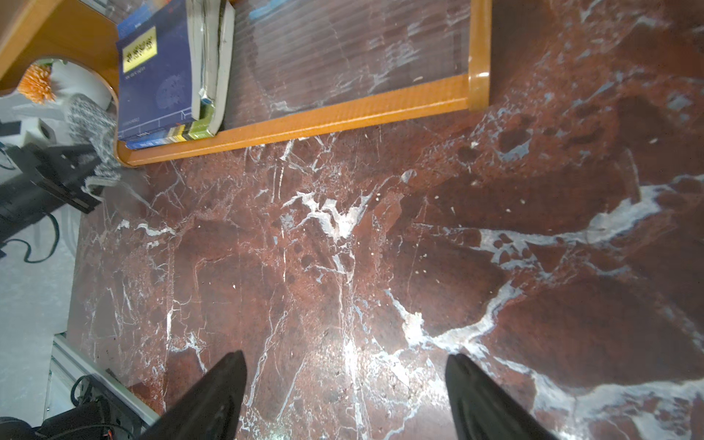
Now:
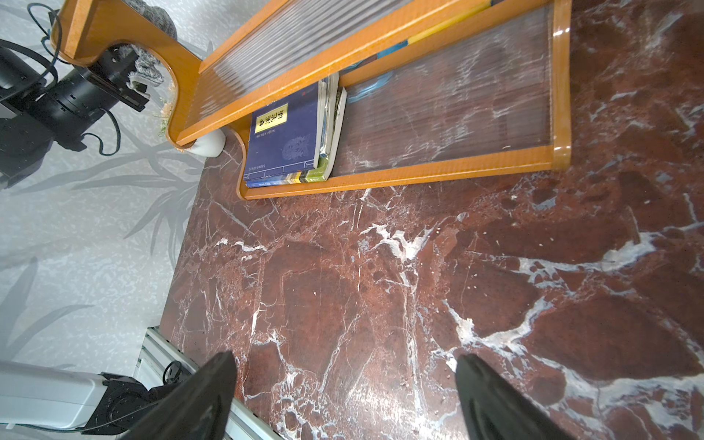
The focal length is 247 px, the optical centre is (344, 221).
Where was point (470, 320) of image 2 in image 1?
[419, 315]
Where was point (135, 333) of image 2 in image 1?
[37, 344]
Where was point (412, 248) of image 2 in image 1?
[347, 222]
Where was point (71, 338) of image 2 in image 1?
out of view
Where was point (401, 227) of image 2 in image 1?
[332, 194]
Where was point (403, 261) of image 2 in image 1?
[336, 240]
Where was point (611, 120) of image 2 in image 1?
[610, 18]
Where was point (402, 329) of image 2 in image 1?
[337, 328]
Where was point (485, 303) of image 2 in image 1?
[437, 292]
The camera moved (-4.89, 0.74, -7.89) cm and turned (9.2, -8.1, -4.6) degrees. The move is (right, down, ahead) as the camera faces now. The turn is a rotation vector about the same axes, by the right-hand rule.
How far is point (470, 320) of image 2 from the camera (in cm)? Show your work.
Same point in image 1: (419, 315)
Lens distortion: small
Corrected for the turn = (419, 315) rotated by (-9.2, 8.1, 4.6) degrees = (457, 379)
Parallax in y = 379 - 320 = 59 px
Pixels from centre = 379 - 221 = 158 px
Depth = (focal length × move down - pixels from centre × move ahead) / parallax = (247 × 0.74 - 158 × (-7.89)) / 59 = (182.78 - (-1246.62)) / 59 = 1429.4 / 59 = 24.2 cm
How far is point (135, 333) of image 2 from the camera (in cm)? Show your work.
Same point in image 1: (37, 344)
Lens distortion: small, but non-square pixels can throw off triangulation
Depth ≈ 65.8 cm
